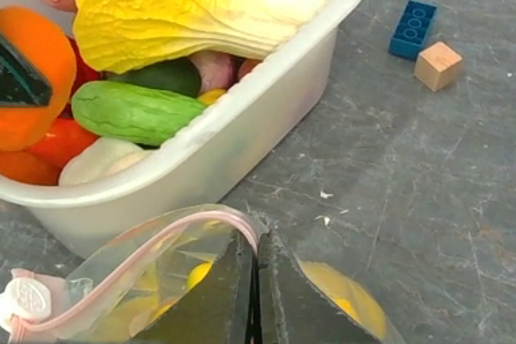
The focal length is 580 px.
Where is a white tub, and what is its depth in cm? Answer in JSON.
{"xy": [224, 159], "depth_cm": 42.2}
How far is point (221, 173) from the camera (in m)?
0.44
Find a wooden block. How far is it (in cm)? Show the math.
Position in the image: (438, 61)
Edges: (421, 53), (455, 80)
Size in pixels = sqrt((455 - 421)^2 + (80 - 53)^2) = 43 px
Real size: about 4.3 cm
Distance from the camera = focal length * real size / size in pixels = 580 * 4.3 / 43 = 58.0 cm
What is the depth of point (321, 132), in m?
0.54
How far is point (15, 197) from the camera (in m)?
0.34
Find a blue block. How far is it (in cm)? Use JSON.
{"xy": [414, 24], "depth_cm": 58.4}
